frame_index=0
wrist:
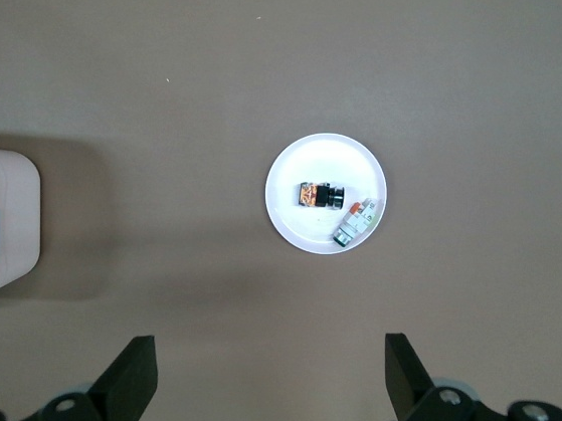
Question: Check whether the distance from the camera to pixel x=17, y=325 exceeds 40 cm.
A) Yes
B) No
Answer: A)

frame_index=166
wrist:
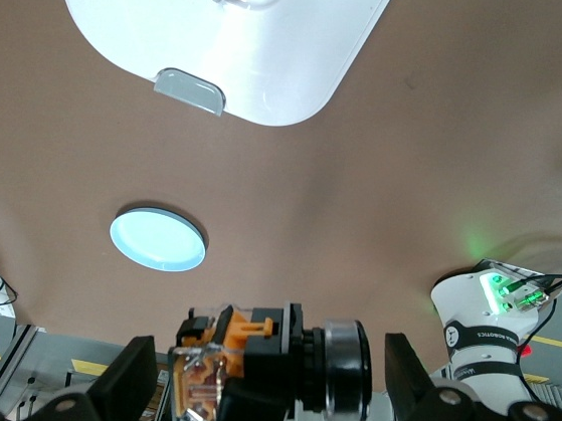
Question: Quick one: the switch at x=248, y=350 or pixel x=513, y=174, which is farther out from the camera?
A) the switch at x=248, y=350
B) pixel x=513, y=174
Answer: B)

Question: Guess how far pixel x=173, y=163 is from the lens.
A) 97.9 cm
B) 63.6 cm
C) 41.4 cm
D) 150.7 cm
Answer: B)

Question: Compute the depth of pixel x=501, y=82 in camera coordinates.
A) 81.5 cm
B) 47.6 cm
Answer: B)

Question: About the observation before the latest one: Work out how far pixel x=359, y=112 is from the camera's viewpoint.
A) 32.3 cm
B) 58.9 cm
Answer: B)

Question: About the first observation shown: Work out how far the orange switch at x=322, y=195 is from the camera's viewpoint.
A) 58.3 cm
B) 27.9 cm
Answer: A)

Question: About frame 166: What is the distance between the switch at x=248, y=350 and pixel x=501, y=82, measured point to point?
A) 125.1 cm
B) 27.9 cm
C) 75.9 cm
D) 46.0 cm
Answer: D)

